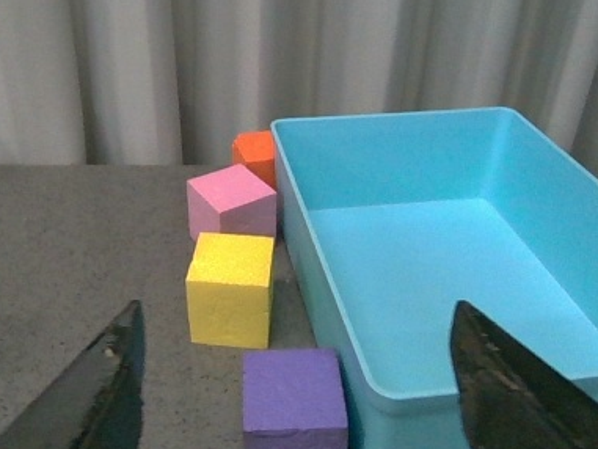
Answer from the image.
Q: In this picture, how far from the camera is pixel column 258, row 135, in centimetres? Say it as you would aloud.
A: sixty-four centimetres
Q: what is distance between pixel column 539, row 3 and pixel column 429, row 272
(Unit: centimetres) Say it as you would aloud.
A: thirty-two centimetres
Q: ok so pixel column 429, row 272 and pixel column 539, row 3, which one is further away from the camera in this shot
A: pixel column 539, row 3
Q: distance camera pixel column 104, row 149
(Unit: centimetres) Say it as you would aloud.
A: seventy-three centimetres
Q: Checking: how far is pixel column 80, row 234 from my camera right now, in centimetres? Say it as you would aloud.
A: fifty-eight centimetres
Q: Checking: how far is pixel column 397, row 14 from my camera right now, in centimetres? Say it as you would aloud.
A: sixty-three centimetres
